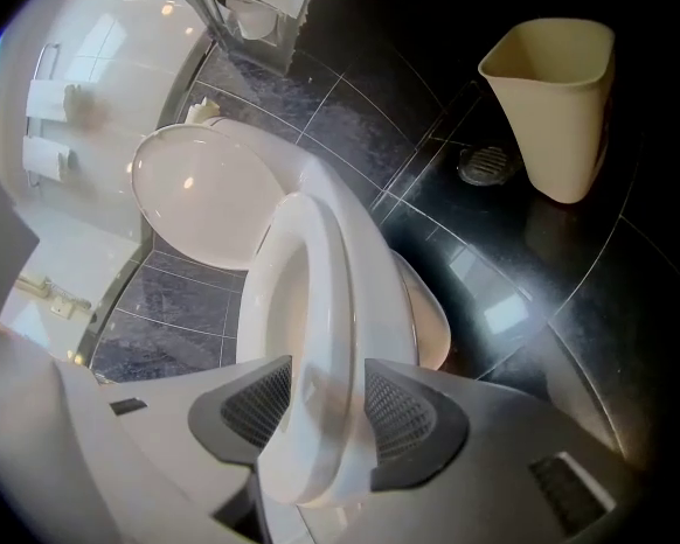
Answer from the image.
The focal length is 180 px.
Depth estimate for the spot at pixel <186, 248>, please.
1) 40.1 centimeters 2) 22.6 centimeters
1) 40.1 centimeters
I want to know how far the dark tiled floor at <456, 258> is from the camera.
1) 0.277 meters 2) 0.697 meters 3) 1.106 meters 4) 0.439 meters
4) 0.439 meters
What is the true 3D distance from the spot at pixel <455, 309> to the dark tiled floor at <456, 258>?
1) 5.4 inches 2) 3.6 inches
1) 5.4 inches
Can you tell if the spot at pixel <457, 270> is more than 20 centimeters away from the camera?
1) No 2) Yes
2) Yes
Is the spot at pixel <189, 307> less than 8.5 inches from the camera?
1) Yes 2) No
2) No
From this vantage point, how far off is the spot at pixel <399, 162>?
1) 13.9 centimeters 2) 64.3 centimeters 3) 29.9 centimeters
2) 64.3 centimeters
